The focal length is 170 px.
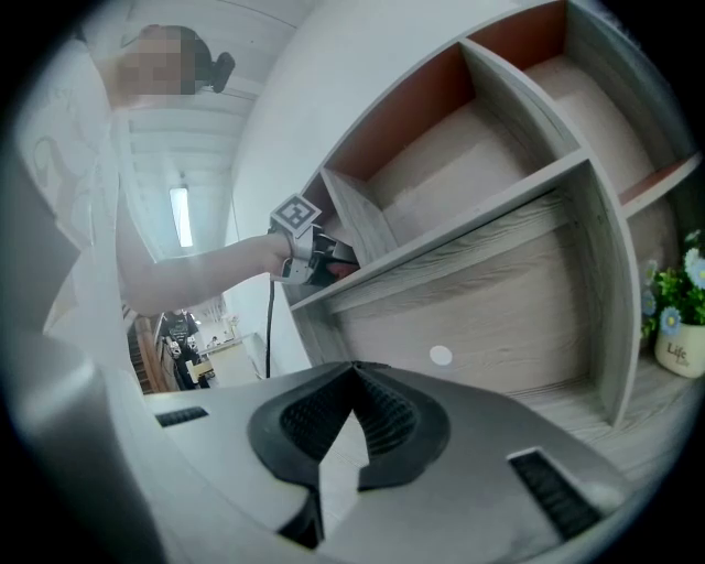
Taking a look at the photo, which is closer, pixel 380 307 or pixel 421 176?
pixel 421 176

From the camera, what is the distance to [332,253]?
11.62 inches

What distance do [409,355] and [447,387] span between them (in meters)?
0.356

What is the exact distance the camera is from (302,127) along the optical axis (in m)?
0.504

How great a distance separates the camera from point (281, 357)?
3.693 ft

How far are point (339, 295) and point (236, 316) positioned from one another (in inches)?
68.39

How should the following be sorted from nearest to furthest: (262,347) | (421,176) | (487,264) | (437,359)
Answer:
(487,264), (421,176), (437,359), (262,347)

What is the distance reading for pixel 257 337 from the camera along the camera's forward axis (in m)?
1.543

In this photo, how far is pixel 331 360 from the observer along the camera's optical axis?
492 millimetres

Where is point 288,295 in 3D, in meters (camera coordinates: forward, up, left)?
(0.474, -0.052, 0.193)

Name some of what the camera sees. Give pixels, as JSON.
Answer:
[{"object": "flower pot", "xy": [679, 355]}]

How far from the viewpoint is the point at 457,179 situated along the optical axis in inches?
9.55

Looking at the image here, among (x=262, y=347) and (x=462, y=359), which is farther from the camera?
(x=262, y=347)

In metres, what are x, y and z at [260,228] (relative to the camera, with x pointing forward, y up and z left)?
(0.913, 0.304, 0.562)

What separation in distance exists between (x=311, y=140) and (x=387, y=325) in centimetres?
66.1

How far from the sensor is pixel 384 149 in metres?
0.280

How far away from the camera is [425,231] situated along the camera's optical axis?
307 millimetres

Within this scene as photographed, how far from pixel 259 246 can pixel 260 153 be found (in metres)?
0.992
